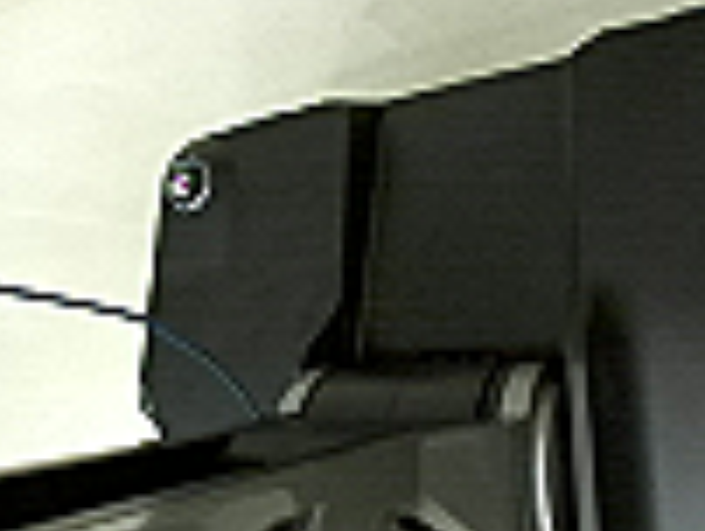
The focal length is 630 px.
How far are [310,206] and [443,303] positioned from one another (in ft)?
0.479

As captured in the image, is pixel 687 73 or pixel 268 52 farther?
pixel 268 52

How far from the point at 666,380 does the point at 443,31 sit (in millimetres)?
584

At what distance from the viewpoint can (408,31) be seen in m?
0.834

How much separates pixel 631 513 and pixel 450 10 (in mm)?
655

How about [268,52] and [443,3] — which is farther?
[268,52]

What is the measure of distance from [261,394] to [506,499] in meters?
0.271

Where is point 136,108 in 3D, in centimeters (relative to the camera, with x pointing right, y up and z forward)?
(-35.3, 26.0, 109.2)

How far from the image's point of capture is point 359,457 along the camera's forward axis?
24.4 cm

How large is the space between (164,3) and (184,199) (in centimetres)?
60.1

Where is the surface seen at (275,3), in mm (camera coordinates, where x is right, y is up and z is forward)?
(-110, 387, 953)

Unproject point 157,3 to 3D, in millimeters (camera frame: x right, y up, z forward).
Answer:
(-318, 433, 1086)

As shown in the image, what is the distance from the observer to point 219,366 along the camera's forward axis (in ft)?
1.861

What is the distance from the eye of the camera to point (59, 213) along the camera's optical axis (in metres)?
1.172

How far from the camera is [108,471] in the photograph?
0.255 metres

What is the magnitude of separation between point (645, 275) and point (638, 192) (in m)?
0.056

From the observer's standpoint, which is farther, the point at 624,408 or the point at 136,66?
the point at 136,66

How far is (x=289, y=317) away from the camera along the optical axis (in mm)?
537

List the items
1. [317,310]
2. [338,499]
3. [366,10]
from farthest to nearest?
1. [366,10]
2. [317,310]
3. [338,499]

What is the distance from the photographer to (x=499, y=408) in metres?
0.335

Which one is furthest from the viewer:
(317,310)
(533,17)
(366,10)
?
(366,10)

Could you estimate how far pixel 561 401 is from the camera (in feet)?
1.162

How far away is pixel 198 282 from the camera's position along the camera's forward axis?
23.88 inches
